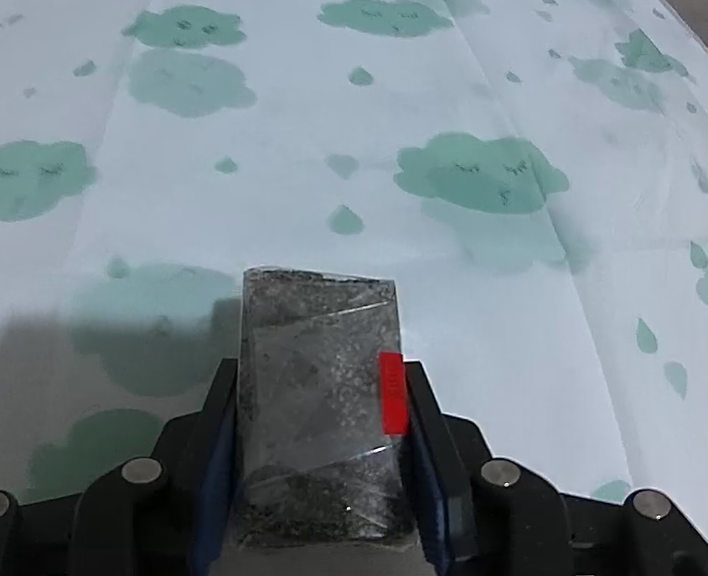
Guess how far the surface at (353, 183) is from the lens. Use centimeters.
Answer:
18.7
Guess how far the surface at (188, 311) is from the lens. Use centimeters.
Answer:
15.3
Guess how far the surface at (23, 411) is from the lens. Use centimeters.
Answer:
12.8
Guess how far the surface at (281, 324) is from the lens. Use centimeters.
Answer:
10.7
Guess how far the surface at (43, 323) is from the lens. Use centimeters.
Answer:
14.4
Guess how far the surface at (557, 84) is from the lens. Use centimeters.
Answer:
23.9
